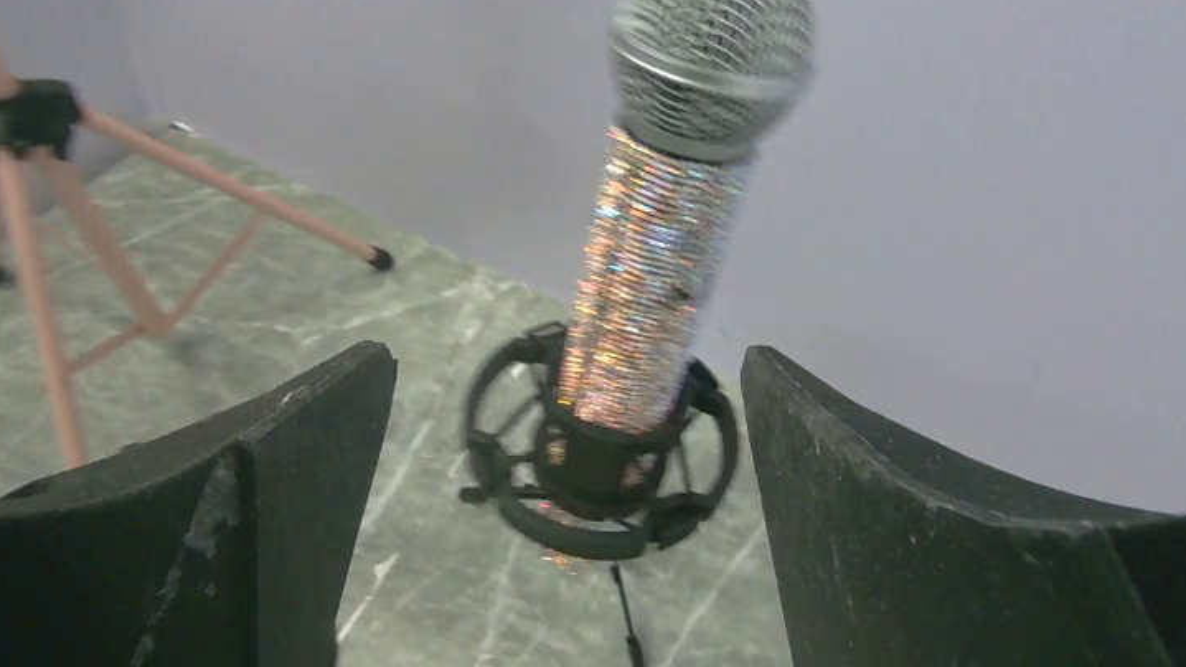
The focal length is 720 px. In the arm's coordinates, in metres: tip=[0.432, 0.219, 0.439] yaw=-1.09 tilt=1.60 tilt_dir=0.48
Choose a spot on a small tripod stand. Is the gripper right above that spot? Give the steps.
Small tripod stand: at (30, 113)
Going straight down, the gripper lands at: (552, 536)
Gap right in the image ≈ -0.318 m
Gap up in the image ≈ 0.258 m
Image right, in the arm's axes = (cos(yaw), sin(yaw)) = (cos(-1.09), sin(-1.09)) = (0.462, -0.887)
Image up, in the arm's axes = (-sin(yaw), cos(yaw)) = (0.887, 0.462)
Move = gap right × image right + gap up × image up = -0.318 × (0.462, -0.887) + 0.258 × (0.887, 0.462) = (0.082, 0.401) m
Target = tip + move = (0.432, 0.219) + (0.082, 0.401) = (0.514, 0.620) m
Length of the move = √(0.082² + 0.401²) = 0.409 m
Lined up (within 0.02 m)? 0.409 ≥ 0.02, so no
